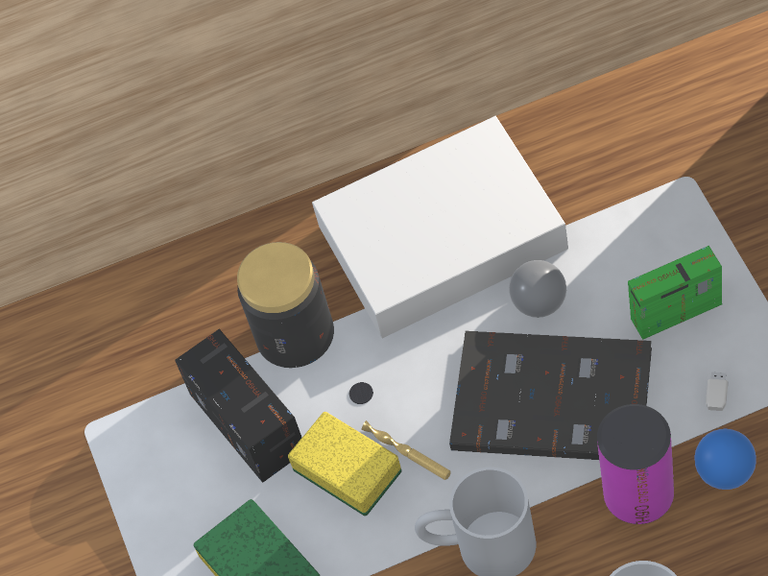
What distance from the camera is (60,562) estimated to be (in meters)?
2.11

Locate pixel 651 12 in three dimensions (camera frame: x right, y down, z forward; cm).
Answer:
(30.9, -31.9, 252.2)

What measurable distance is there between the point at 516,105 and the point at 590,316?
0.48m

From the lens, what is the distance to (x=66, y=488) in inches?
84.55

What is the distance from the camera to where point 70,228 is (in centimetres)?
245.8

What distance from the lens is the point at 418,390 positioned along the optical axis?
84.64 inches

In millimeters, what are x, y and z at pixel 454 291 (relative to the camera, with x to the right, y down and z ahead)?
(70, 3, 2177)

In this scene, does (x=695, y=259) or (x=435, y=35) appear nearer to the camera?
(x=695, y=259)

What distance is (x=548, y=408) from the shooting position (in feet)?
6.90

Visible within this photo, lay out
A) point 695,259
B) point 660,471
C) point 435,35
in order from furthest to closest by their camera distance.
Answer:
point 435,35
point 695,259
point 660,471

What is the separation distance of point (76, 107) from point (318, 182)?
0.36 m

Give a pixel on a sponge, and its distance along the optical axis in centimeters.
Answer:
(345, 463), 208.3 centimeters

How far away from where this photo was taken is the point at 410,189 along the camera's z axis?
2218 mm

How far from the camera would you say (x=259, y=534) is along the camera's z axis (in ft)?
6.76

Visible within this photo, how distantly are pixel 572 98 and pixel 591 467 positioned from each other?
1.432 feet

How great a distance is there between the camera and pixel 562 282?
2143 mm

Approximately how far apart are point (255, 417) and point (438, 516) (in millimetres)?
211
